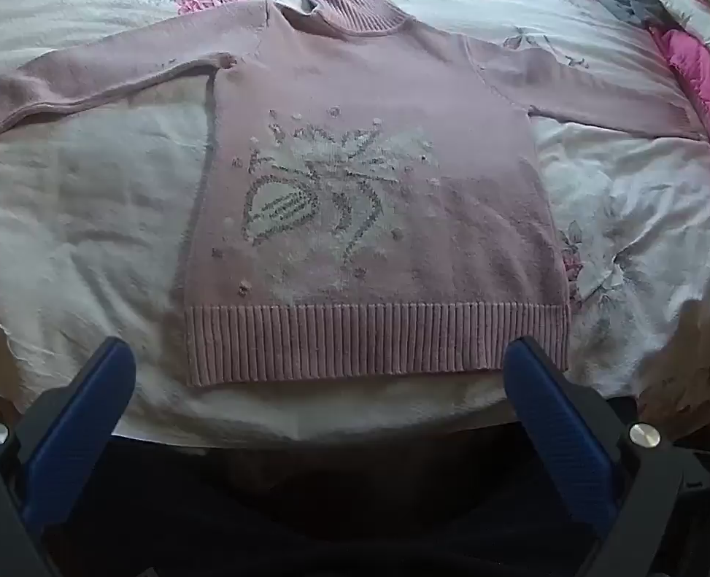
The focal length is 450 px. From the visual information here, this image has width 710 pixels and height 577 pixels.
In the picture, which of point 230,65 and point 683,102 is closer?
point 230,65

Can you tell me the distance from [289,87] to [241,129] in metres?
0.114

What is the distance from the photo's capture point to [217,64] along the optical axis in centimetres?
48.3

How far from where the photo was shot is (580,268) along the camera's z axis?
51.7 cm

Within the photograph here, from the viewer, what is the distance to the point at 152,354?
1.290 feet

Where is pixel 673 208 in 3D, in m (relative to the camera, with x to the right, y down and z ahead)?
(0.500, -0.101, 0.566)

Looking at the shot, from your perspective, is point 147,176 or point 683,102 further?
point 683,102

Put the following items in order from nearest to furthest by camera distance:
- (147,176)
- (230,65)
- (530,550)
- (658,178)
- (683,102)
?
(530,550)
(147,176)
(230,65)
(658,178)
(683,102)

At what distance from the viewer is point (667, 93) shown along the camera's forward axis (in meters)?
0.723

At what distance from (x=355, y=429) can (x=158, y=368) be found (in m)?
0.204

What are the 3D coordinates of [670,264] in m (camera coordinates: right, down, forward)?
(0.458, -0.016, 0.536)

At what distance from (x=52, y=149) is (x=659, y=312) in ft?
2.577

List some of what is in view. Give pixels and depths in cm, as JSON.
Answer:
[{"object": "bed", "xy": [40, 208], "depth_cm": 38.2}, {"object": "small pink turtleneck sweater", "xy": [368, 149], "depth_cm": 51.4}]

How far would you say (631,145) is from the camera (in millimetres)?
626

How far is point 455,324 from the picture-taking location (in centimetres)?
47.1

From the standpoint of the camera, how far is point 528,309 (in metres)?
0.489

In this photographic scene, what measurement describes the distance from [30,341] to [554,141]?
0.699 m

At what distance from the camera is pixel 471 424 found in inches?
19.43
